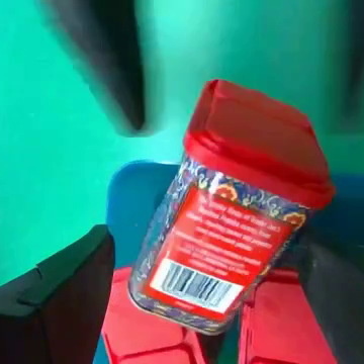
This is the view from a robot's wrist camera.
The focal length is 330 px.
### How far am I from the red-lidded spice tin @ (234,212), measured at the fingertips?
19 mm.

